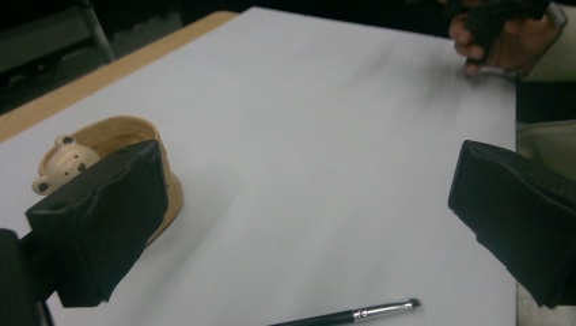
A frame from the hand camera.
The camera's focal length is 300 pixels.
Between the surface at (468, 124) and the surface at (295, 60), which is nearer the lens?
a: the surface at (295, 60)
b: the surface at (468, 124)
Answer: b
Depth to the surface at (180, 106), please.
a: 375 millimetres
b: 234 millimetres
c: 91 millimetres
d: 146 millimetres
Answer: a
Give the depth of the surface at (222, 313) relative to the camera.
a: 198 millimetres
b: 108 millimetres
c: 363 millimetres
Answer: a
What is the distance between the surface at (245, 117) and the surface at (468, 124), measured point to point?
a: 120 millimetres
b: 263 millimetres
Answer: b
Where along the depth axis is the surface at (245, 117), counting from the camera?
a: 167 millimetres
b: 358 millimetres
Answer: b
